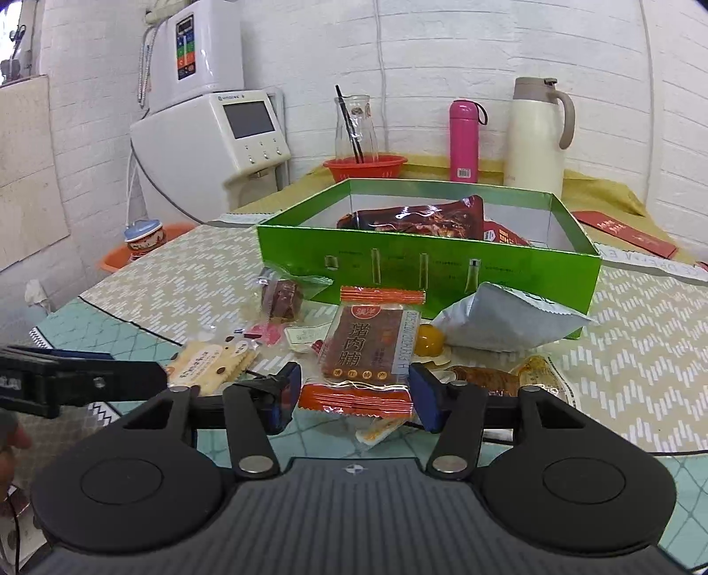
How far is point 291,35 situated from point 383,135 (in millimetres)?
406

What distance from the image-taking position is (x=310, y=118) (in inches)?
32.14

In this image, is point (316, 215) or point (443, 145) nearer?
point (316, 215)

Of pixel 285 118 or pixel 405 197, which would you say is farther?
pixel 285 118

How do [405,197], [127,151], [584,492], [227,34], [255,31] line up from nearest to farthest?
1. [584,492]
2. [405,197]
3. [227,34]
4. [255,31]
5. [127,151]

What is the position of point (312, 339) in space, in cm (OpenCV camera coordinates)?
(-3.3, 3.9, 24.8)

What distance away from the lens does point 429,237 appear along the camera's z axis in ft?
0.739

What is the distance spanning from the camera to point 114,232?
0.881 metres

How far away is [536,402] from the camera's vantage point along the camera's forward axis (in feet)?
0.246

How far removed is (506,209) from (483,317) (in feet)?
0.896

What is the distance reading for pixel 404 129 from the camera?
73.9 cm

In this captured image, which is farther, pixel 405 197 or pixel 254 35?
pixel 254 35

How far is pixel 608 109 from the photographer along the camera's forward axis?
19.71 inches

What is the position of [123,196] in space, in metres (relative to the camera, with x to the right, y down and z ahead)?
(-0.785, -0.310, 0.887)

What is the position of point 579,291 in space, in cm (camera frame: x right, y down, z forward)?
(16.0, 0.2, 19.7)

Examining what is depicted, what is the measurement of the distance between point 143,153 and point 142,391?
0.980 metres

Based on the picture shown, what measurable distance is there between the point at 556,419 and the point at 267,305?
22.2 centimetres

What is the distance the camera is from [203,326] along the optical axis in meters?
0.275

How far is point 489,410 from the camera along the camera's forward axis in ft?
0.263

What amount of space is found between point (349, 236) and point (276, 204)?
45.0cm

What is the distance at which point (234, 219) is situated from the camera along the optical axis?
573 millimetres

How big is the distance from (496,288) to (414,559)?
0.139 metres

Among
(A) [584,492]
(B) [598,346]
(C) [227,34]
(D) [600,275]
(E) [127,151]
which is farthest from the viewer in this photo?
(E) [127,151]
